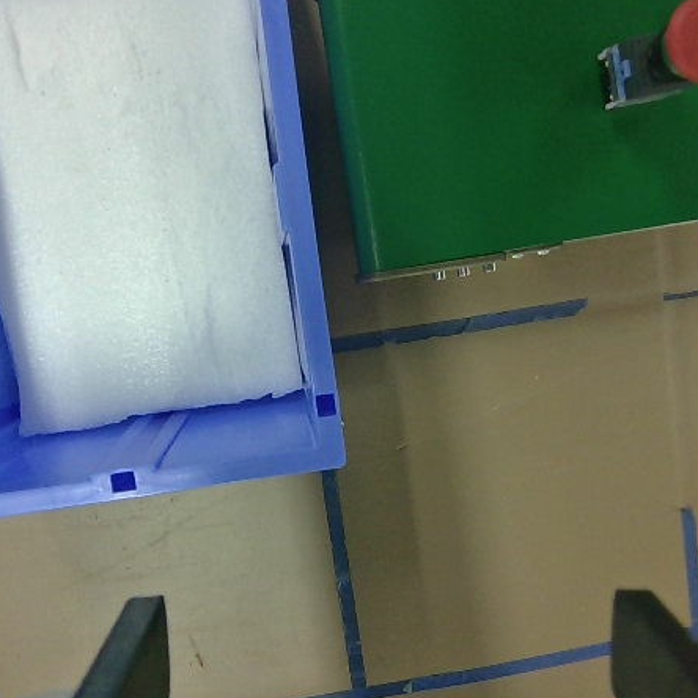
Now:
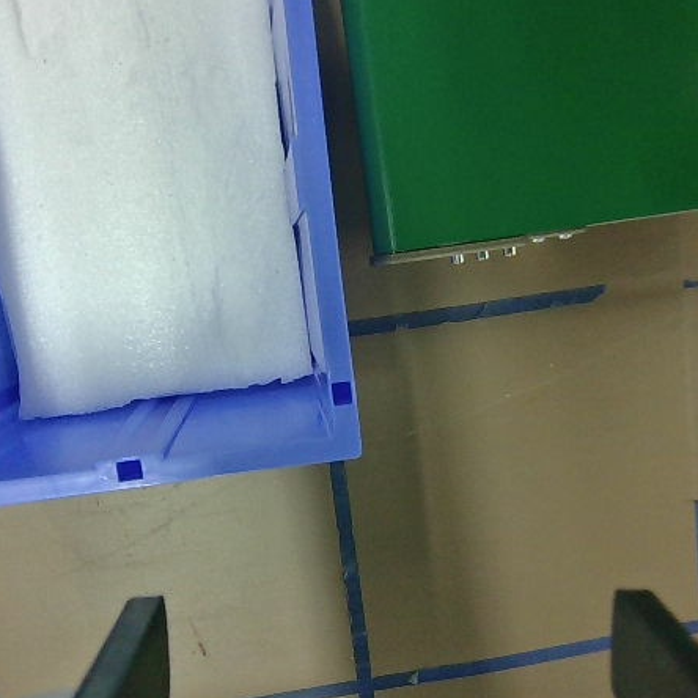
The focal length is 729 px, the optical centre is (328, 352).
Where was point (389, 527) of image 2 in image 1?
[380, 538]
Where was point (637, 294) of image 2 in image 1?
[618, 307]
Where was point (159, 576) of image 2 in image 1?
[157, 588]
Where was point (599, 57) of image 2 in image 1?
[571, 81]
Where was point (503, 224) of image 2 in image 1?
[482, 241]
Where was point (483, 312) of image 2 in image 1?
[468, 326]
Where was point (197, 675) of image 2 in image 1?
[195, 686]
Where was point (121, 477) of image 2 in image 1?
[115, 488]
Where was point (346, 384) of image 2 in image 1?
[330, 396]
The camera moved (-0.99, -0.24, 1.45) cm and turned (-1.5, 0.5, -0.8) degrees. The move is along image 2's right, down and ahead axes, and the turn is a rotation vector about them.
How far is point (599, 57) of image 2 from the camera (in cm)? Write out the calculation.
Match in image 1: (571, 81)
Lens distortion: small
Without the rotation = (571, 81) rotated by (1.5, -0.5, 0.8) degrees = (570, 63)
Shift in x = 570 - 599 = -29 px
Pixels from centre = 570 - 328 = 242 px
Depth = (focal length * move right - pixels from centre * move ahead) / shift = (729 * (-0.99) - 242 * 1.45) / (-29) = (-721.71 - 350.9) / (-29) = -1072.61 / (-29) = 37.0 cm
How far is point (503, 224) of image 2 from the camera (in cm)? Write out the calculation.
Match in image 1: (482, 241)
Lens distortion: small
Without the rotation = (482, 241) rotated by (1.5, -0.5, 0.8) degrees = (478, 224)
Shift in x = 478 - 503 = -25 px
Pixels from centre = 478 - 328 = 150 px
Depth = (focal length * move right - pixels from centre * move ahead) / shift = (729 * (-0.99) - 150 * 1.45) / (-25) = (-721.71 - 217.5) / (-25) = -939.21 / (-25) = 37.6 cm
